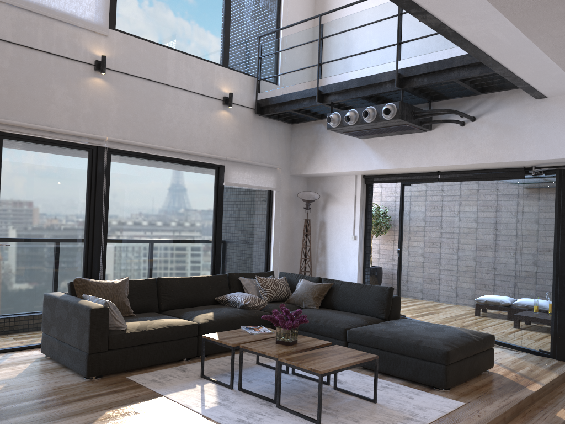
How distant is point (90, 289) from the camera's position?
4.44 m

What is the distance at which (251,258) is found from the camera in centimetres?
682

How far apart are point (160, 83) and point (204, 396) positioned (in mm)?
3602

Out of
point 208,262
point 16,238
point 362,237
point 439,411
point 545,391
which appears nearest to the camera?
point 439,411

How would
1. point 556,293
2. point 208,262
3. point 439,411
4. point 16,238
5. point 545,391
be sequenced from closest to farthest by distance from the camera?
point 439,411
point 545,391
point 16,238
point 556,293
point 208,262

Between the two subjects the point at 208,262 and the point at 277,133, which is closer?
the point at 208,262

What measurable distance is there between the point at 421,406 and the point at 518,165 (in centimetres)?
305

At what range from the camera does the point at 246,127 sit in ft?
21.7

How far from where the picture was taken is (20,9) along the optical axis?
4.56 metres

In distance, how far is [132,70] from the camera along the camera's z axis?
212 inches

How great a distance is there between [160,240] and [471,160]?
364cm

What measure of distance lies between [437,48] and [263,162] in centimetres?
282

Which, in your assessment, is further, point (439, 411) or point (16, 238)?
point (16, 238)

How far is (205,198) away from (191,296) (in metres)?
1.43

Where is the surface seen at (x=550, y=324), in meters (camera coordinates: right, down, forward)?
(2.89, 1.13, 5.26)

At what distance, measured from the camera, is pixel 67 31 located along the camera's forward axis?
487cm

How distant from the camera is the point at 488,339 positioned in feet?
14.8

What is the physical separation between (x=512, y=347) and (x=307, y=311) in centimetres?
246

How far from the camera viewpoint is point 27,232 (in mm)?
4718

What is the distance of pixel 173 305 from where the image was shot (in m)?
5.16

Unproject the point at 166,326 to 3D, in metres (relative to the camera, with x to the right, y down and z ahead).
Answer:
(-1.03, 0.96, 4.37)

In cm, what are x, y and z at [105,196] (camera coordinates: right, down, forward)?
(-189, -25, 524)

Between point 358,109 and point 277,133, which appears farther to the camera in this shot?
point 277,133
